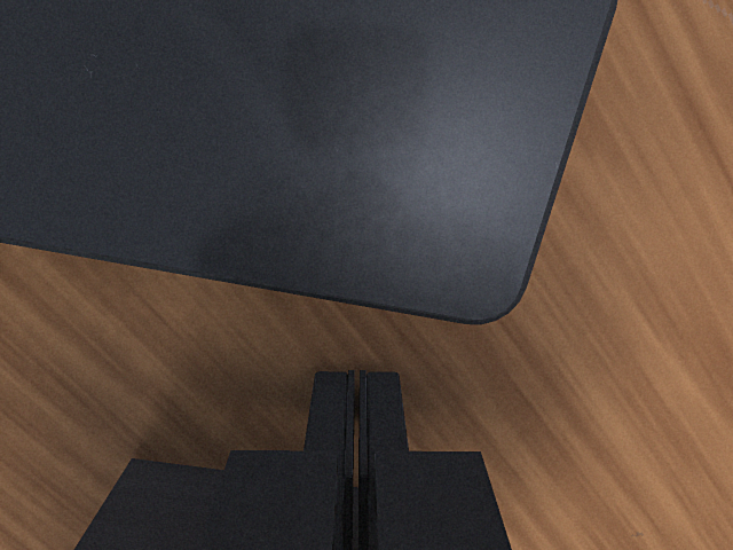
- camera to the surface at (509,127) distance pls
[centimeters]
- About 9.3 cm.
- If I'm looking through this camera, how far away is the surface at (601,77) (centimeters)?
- About 9.8 cm.
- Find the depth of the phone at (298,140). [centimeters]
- About 9.3 cm.
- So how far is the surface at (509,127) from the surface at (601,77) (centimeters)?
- About 2.3 cm.
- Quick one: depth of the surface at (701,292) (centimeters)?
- About 11.3 cm.
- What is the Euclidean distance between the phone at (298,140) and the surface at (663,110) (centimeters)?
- About 7.3 cm.
